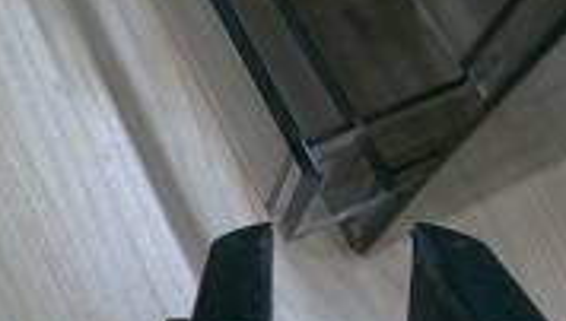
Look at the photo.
**Question:** Is the spot at pixel column 319, row 20 farther from the camera than the spot at pixel column 360, row 233?
**Answer:** Yes.

**Question:** In this picture, how far from the camera is the spot at pixel column 554, row 170 in mm? Just the number.
**Answer:** 190

**Question:** Need to know if the spot at pixel column 68, row 30 is further from the camera than the spot at pixel column 459, row 138.
**Answer:** Yes.

**Question:** how far is it the spot at pixel column 319, row 20 to the spot at pixel column 68, row 30
(Unit: mm) Just the number.
**Answer:** 67

